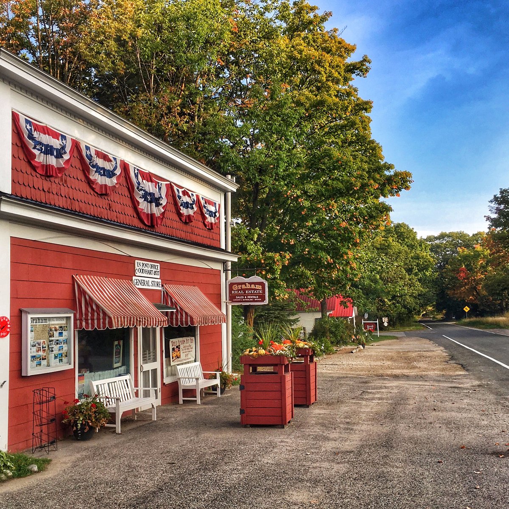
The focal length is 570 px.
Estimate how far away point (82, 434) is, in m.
9.57
